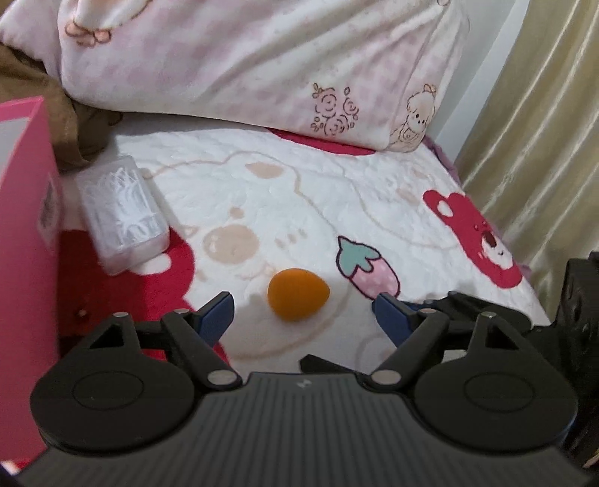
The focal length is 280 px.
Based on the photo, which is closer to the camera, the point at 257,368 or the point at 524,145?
the point at 257,368

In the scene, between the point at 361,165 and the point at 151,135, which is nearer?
the point at 151,135

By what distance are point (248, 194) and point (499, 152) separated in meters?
0.69

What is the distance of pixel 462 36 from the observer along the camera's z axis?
0.36 meters

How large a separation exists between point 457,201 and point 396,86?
225 mm

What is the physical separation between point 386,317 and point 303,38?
0.954ft

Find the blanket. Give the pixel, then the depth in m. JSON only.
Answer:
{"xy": [337, 194], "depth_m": 0.308}

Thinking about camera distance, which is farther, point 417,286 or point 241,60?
point 417,286

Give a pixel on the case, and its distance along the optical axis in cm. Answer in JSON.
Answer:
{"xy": [123, 213], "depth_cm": 17.8}

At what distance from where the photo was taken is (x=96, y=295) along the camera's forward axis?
0.507 ft

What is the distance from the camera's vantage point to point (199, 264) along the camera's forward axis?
20.7 centimetres

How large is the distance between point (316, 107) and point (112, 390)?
34.7cm

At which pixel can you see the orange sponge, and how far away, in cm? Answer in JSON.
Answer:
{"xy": [297, 294], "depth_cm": 19.8}

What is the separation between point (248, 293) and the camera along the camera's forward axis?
0.21 metres

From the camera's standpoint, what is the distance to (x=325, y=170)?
0.33 metres

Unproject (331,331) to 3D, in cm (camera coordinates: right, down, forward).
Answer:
(2.4, 8.0, 21.4)

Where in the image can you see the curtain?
(535, 131)

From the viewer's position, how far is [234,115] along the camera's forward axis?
0.947ft

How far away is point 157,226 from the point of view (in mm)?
189

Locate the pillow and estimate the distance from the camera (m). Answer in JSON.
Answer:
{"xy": [243, 63], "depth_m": 0.241}

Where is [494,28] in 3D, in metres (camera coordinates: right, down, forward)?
(0.643, -0.677, 0.568)

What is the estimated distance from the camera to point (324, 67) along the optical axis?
0.30 meters
